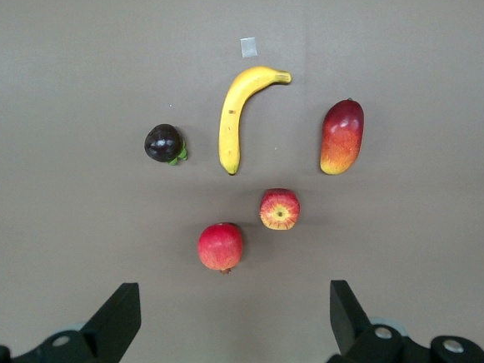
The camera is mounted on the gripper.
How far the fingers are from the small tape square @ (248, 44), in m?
0.447 metres
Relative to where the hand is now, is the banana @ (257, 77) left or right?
right
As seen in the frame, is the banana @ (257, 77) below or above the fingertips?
above
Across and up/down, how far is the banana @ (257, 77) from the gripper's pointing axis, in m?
0.010 metres to the right, then 0.171 metres up
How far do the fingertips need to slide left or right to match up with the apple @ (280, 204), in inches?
1.8 inches to the right
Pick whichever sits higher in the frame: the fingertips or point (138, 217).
point (138, 217)
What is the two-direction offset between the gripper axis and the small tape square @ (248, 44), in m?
0.005 metres to the left, then 0.229 metres up
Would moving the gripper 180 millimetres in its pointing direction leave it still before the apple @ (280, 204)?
yep
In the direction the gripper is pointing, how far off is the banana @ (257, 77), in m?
0.359 metres
